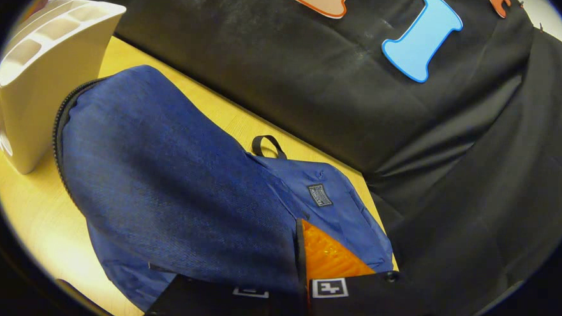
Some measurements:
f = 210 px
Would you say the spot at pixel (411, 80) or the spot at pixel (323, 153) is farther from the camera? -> the spot at pixel (323, 153)
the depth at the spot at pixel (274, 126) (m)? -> ~0.580 m
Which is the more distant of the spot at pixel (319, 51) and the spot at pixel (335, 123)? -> the spot at pixel (335, 123)
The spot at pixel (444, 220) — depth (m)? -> ~0.625 m
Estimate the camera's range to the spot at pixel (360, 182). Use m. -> ~0.637 m
